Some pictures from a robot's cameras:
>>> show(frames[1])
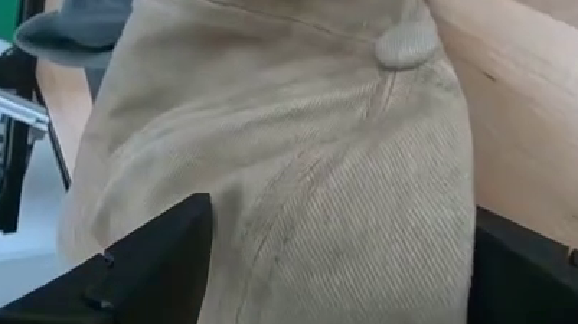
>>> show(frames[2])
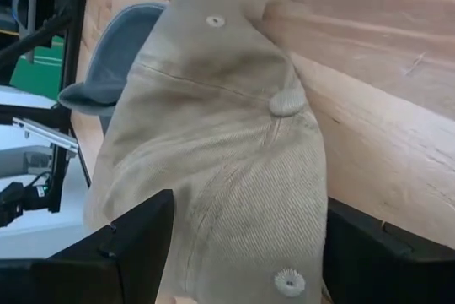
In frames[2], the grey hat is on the left.
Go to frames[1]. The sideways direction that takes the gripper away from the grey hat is right.
